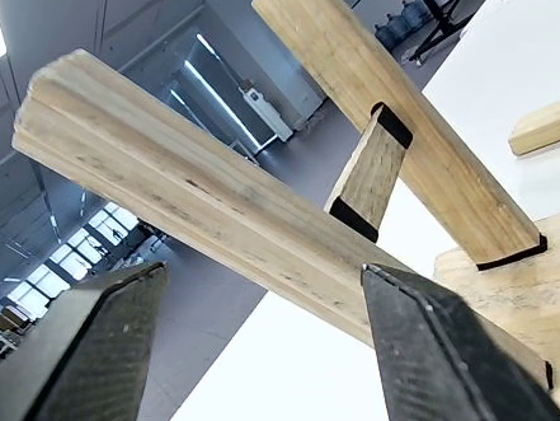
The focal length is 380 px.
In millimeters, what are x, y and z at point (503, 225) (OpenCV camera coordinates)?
(129, 9, 226)

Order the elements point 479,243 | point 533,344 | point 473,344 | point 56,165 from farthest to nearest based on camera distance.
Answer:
point 479,243, point 533,344, point 56,165, point 473,344

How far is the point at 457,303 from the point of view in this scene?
0.07 metres

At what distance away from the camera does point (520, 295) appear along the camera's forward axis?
0.21m

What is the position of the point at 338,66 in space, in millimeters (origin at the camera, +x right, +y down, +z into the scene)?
(33, -81, 232)

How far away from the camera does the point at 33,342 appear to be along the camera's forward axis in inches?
2.32

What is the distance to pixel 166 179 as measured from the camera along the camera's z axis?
113 mm

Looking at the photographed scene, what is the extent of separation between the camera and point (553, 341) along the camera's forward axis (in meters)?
0.17

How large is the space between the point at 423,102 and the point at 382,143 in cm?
4.2

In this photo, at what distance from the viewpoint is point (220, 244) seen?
0.411 ft

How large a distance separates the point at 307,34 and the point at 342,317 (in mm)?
168

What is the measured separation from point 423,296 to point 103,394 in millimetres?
61

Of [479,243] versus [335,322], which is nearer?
[335,322]

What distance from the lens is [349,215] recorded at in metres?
0.16

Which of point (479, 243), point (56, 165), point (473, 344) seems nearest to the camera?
point (473, 344)

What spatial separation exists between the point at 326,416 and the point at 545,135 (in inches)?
11.39

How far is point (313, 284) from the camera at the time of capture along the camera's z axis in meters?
0.13

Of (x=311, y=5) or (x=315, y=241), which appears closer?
(x=315, y=241)

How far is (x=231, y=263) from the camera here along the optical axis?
129mm

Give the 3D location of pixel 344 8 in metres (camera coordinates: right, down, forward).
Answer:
(0.036, -0.112, 0.231)

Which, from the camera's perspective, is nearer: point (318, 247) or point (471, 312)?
point (471, 312)

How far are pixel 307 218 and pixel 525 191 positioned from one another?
0.27 m

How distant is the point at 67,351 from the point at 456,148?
218 mm
